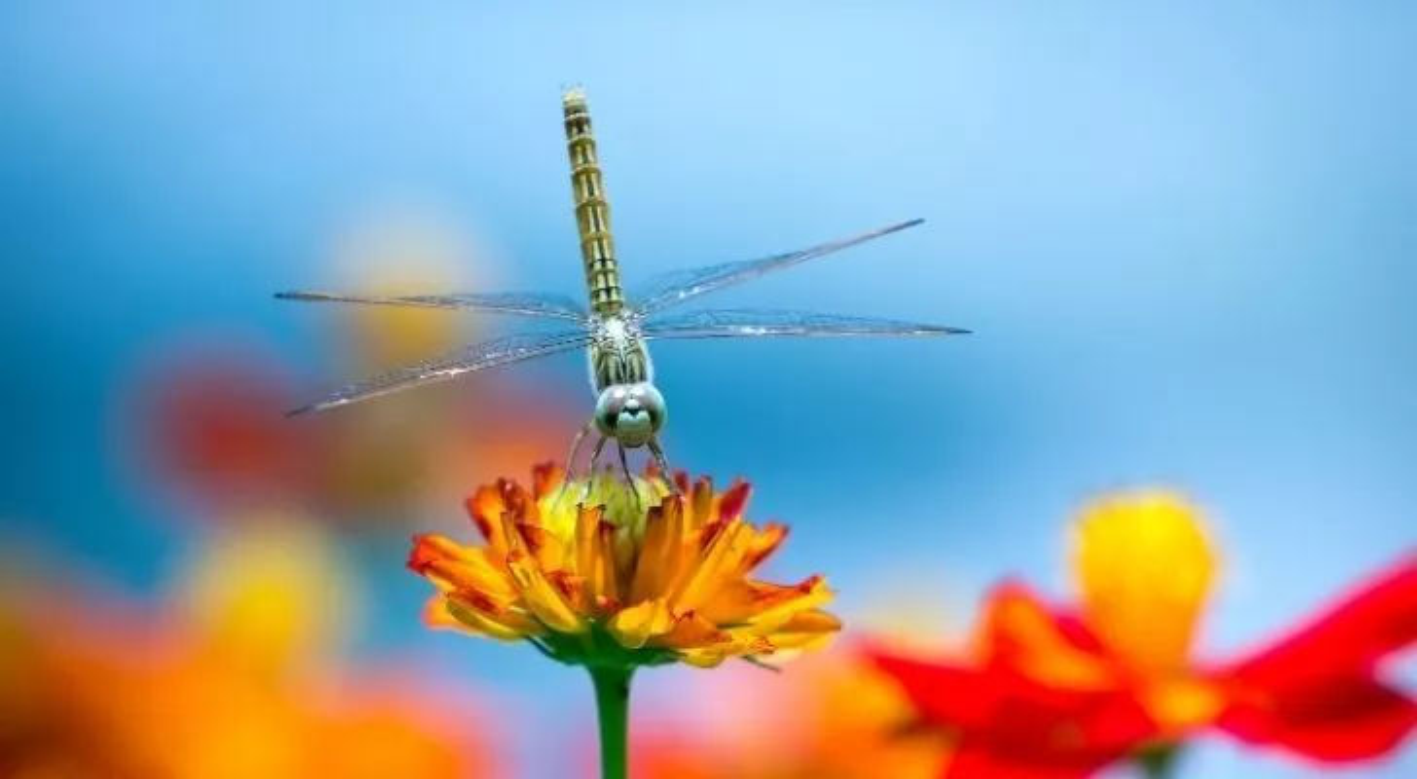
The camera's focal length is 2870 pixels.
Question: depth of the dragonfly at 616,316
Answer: 10.9 inches or so.

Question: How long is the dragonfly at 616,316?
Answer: Maybe 2.5 inches.

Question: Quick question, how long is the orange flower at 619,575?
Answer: 1.5 inches or so.

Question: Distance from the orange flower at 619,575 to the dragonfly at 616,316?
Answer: 1.1 inches or so.

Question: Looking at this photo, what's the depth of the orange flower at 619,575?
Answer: It's roughly 10.2 inches from the lens.

